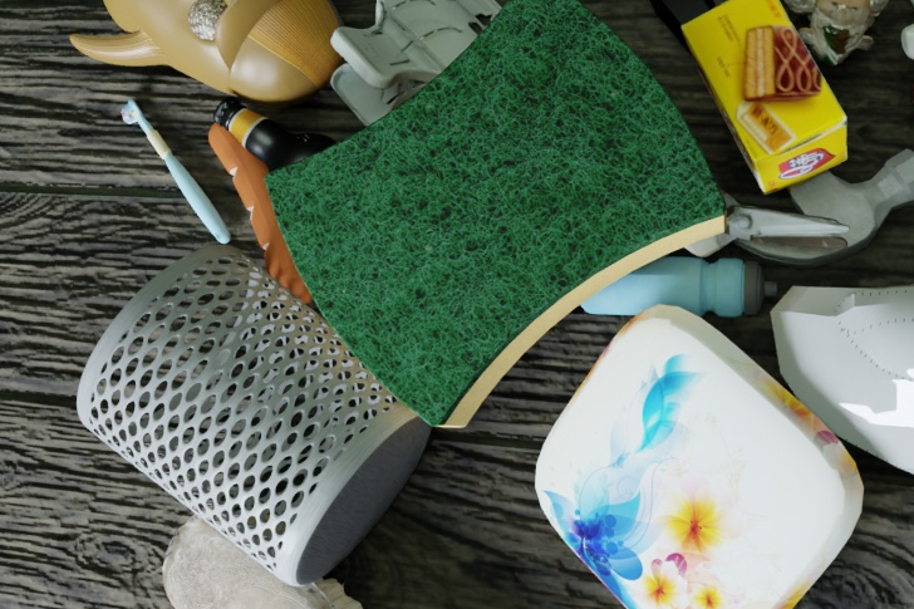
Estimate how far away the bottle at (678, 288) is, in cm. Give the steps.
Endpoints: (594, 294), (775, 295)
Actual size ≈ 12.2 cm
Size in the image = √((775 − 594)² + (295 − 294)²) = 181 px
Focal length ≈ 1150 px
Distance = focal length × actual size ÷ size in the image = 1150 × 12.2 ÷ 181 = 77.5 cm
